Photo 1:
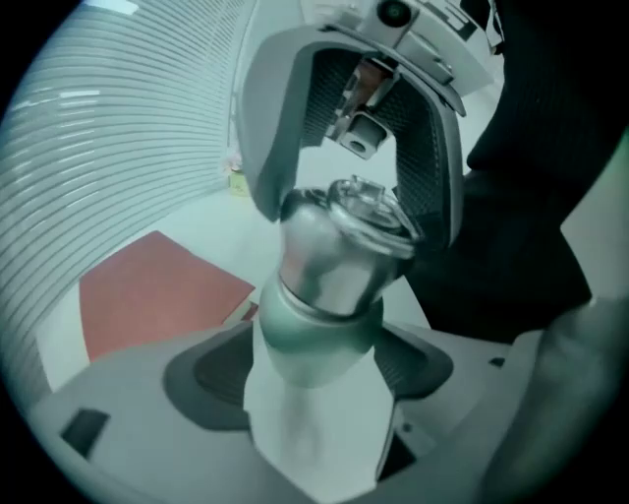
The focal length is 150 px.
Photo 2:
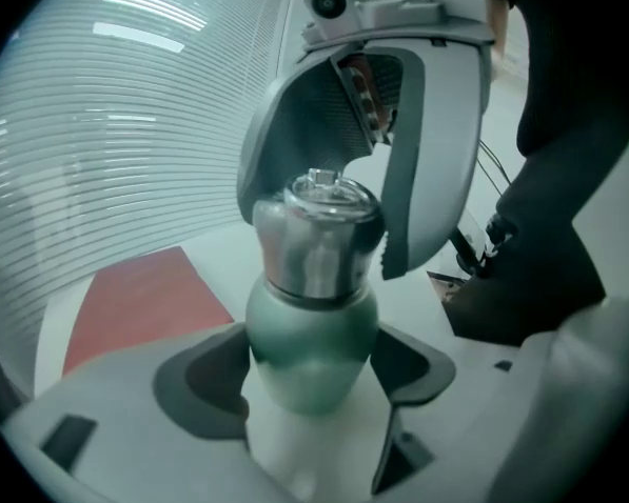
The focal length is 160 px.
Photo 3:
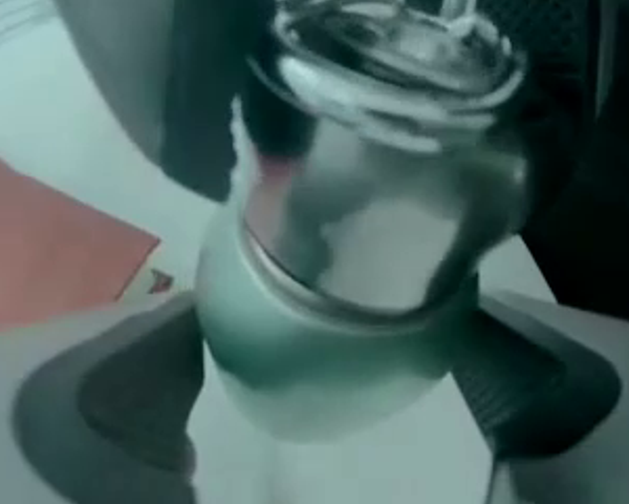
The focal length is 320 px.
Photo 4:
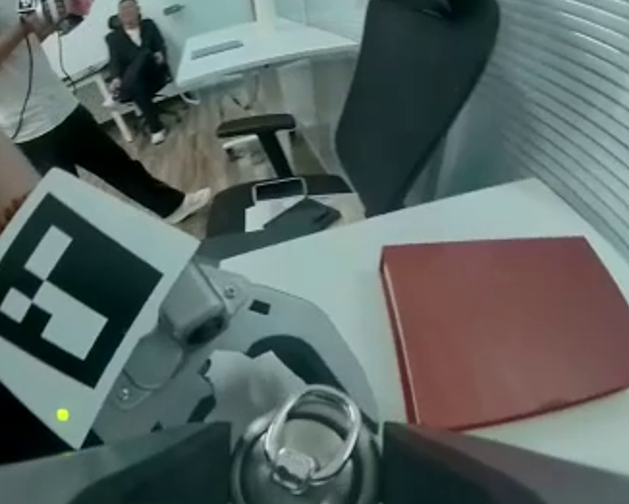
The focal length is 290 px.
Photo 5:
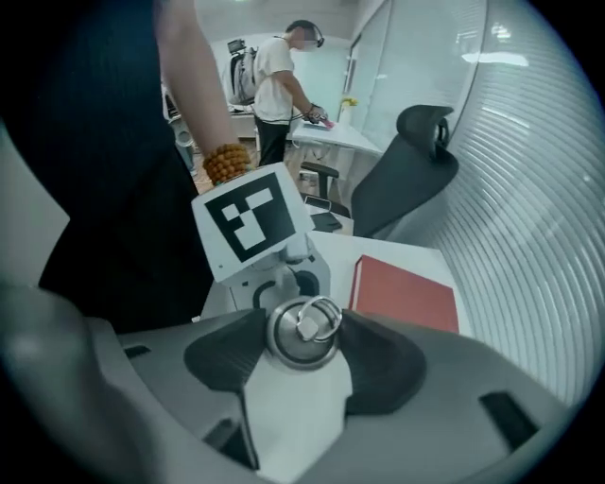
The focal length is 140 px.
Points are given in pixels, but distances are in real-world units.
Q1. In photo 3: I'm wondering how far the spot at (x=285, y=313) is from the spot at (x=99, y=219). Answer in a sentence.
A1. A straight line from the spot at (x=99, y=219) to the spot at (x=285, y=313) would be 122 millimeters long.

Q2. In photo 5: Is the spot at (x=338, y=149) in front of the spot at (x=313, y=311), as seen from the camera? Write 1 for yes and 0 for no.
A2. 0

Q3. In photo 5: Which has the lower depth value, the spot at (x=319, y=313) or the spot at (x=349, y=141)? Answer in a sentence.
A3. In the comparison between the spot at (x=319, y=313) and the spot at (x=349, y=141), the closer to the camera is the spot at (x=319, y=313).

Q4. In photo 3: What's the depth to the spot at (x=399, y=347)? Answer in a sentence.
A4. The estimated depth of the spot at (x=399, y=347) from the camera is 54 millimeters.

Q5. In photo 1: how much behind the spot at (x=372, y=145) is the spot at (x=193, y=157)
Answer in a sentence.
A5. Depth-wise, the spot at (x=193, y=157) exceeds the spot at (x=372, y=145) by 234 millimeters.

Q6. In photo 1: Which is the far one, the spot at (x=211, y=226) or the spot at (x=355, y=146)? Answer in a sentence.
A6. Ranking the spot at (x=211, y=226) and the spot at (x=355, y=146) by depth, the farther comes out as the spot at (x=211, y=226).

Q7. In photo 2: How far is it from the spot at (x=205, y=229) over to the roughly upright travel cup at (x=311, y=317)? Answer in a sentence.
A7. In the real scene, the spot at (x=205, y=229) and the roughly upright travel cup at (x=311, y=317) are separated by 531 millimeters, point to point.

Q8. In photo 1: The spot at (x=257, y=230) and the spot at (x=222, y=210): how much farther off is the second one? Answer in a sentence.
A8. The additional distance from the camera to the spot at (x=222, y=210), beyond the spot at (x=257, y=230), is 65 millimeters.

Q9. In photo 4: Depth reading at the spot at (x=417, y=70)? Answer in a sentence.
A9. The spot at (x=417, y=70) is at a depth of 434 millimeters.

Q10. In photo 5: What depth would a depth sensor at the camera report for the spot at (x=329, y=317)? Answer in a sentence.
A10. Seen from the camera, the spot at (x=329, y=317) lies at a depth of 93 millimeters.

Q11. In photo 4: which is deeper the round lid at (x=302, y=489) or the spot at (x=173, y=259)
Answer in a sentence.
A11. From the camera's viewpoint, the farther of the round lid at (x=302, y=489) and the spot at (x=173, y=259) is the spot at (x=173, y=259).

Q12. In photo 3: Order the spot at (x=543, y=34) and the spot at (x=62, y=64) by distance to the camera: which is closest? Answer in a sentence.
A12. Of the spot at (x=543, y=34) and the spot at (x=62, y=64), the shallower in depth is the spot at (x=543, y=34).

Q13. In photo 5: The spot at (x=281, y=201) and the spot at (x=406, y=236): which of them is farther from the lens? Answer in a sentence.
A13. Of the spot at (x=281, y=201) and the spot at (x=406, y=236), the more remote from the camera is the spot at (x=406, y=236).

